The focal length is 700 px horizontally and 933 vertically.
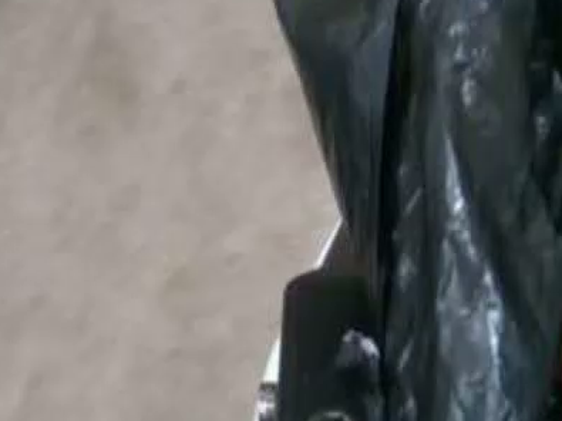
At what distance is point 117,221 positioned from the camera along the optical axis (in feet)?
1.707

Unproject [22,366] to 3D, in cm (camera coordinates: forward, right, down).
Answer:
(47.0, -17.7, 8.0)

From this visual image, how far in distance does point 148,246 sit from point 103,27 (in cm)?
19.0

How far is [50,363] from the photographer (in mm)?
469

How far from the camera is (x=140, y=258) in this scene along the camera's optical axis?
0.503 metres

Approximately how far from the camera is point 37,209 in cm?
53.3

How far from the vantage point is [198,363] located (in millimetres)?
457

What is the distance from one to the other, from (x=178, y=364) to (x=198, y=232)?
0.081 metres

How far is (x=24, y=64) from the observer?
1.992 feet

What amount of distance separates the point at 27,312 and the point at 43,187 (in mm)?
86

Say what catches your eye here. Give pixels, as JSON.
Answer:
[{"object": "bag", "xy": [457, 222]}]

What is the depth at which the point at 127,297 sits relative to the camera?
48.8 cm

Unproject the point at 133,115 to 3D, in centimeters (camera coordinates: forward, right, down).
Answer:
(56.8, -12.0, -5.7)

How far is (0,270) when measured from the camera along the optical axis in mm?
509
